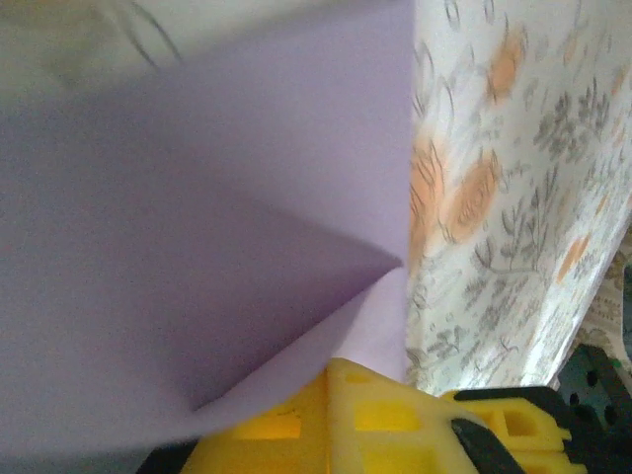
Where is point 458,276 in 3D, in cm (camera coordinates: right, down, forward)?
(5.0, 1.4, 13.7)

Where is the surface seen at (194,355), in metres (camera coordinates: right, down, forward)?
(-0.021, 0.020, 0.064)

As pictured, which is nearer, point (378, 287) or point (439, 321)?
point (378, 287)

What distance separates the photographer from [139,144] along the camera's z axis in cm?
4.5

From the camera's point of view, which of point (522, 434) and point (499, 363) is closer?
point (522, 434)

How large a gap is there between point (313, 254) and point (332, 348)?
0.029 meters

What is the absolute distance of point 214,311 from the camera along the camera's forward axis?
2.49 inches

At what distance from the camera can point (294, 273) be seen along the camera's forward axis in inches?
2.89

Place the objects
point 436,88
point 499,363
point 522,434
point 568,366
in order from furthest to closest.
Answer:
1. point 499,363
2. point 568,366
3. point 522,434
4. point 436,88

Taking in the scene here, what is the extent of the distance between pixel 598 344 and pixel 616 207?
1.242 ft

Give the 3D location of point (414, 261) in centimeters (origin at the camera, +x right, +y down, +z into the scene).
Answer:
(2.6, 0.7, 10.8)

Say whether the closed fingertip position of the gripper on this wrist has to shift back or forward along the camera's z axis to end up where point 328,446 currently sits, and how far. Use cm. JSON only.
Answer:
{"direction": "back", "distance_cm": 3.3}

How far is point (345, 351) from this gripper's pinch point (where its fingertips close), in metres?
0.008

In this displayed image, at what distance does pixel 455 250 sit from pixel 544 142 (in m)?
0.063

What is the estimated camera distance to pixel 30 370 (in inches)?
1.83

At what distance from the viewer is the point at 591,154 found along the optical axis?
0.210 m

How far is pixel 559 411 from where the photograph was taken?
13.9 cm

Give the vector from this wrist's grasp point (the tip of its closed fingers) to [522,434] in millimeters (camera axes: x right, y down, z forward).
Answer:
(71, 36, 43)

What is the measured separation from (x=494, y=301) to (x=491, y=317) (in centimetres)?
1.1

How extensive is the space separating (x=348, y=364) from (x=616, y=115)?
231mm

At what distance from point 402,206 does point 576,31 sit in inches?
3.83

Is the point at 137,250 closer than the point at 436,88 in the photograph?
Yes

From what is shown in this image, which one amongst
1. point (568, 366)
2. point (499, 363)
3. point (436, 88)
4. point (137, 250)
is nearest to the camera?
point (137, 250)

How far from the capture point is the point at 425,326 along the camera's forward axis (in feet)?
0.432

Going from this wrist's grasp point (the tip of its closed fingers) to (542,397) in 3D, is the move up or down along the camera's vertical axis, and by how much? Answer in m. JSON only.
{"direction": "down", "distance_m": 0.026}

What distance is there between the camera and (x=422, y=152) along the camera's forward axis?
0.293ft

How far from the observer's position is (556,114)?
0.145 metres
